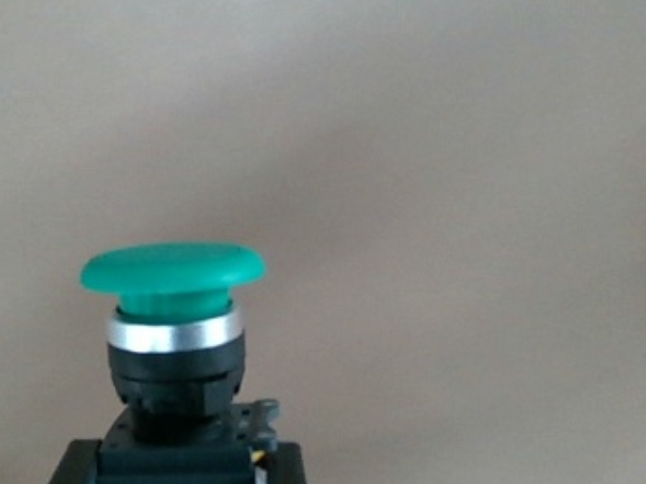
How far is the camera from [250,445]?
14.7 cm

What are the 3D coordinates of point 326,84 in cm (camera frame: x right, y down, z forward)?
(0.2, -10.5, 48.2)

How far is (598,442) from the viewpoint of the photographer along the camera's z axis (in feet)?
1.93

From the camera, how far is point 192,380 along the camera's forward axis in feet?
0.48

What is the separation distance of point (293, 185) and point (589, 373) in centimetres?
26.7

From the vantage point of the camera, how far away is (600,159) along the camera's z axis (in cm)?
51.8

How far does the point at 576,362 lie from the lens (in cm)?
56.4

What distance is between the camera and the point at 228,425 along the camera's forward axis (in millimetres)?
157

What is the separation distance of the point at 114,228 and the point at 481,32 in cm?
28.0

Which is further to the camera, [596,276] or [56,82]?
[596,276]

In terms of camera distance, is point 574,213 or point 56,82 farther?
point 574,213

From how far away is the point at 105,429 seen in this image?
1.767 ft

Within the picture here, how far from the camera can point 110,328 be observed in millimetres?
152

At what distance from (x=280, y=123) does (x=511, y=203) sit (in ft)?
0.56

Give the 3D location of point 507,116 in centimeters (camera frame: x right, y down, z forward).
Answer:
(12.3, -8.5, 50.2)

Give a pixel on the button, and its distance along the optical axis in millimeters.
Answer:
(172,315), 148 millimeters

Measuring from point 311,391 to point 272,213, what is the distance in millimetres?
142

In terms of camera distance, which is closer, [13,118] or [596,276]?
[13,118]
